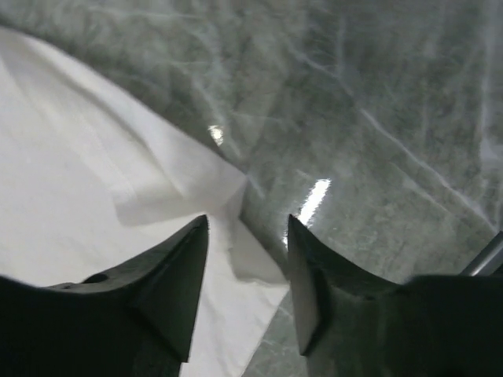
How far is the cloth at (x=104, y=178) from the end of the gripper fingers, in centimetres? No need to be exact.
12
